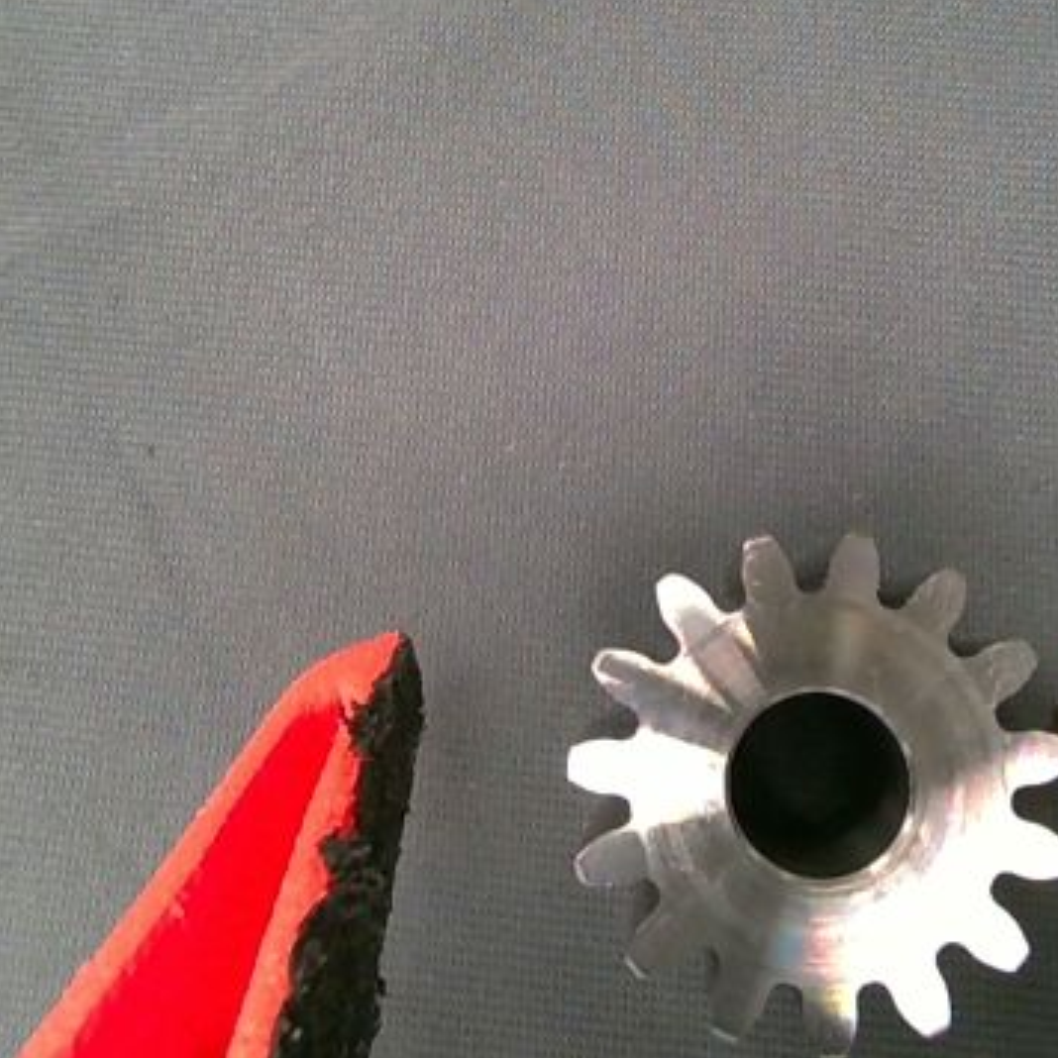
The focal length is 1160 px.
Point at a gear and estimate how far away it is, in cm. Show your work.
Position in the image: (800, 878)
Edges: (818, 592), (818, 1053)
Span in pixels = 1053 - 592 = 461 px
True span ≈ 4.0 cm
Distance = focal length * true span / span in pixels = 1160 * 4.0 / 461 = 10.1 cm
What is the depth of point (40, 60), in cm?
13.2
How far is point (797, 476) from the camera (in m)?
0.122
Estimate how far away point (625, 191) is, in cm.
12.8
